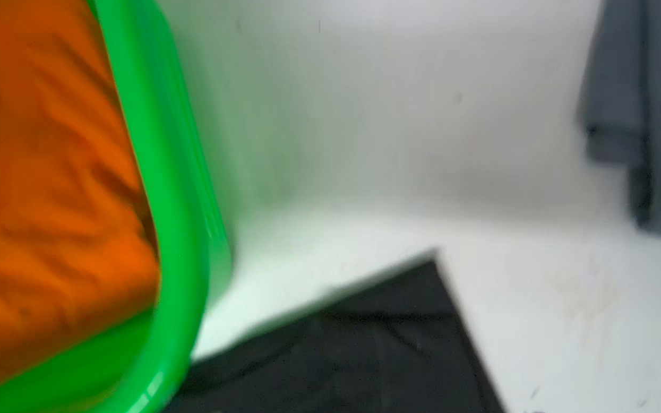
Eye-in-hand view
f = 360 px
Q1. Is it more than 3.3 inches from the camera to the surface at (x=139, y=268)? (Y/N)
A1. Y

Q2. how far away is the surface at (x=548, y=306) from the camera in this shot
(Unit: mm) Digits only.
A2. 185

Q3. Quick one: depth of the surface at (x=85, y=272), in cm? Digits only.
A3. 20.8

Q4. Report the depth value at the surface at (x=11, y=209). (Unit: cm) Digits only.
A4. 21.8

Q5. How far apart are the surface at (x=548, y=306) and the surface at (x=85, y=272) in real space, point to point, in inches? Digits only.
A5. 10.0

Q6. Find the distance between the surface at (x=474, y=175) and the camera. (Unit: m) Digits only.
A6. 0.201

